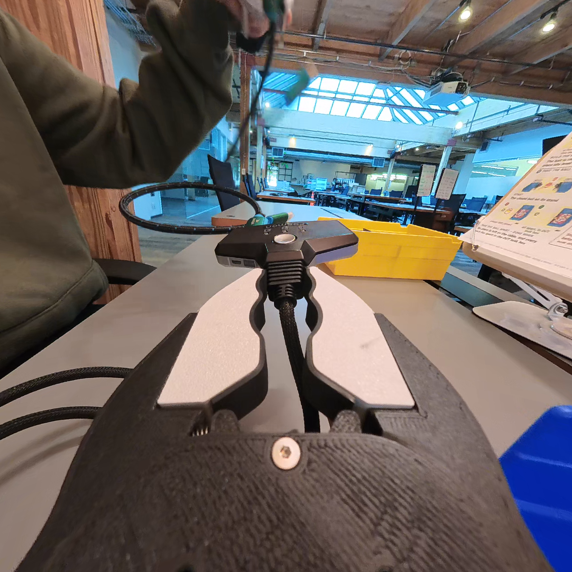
Which sits closer to the camera, the black switch at (286, 244) or point (246, 86), in this frame?
A. the black switch at (286, 244)
B. point (246, 86)
Answer: A
At what distance from the camera does point (463, 402) appear?
A. 17.2 cm
B. 10.5 cm
C. 6.4 cm
D. 3.9 cm
Answer: C
Which one is deeper in the image, point (158, 358) or point (82, 306)?
A. point (82, 306)
B. point (158, 358)
Answer: A
Is point (378, 23) more in the foreground than point (8, 366)?
A. Yes
B. No
Answer: B
What distance is there between the black switch at (286, 244) and point (82, 306)?
A. 34.0 cm
B. 15.9 cm
Answer: A
Could you estimate how far point (518, 407) is from the camera?
A. 13.2 cm
B. 22.8 cm
Answer: B
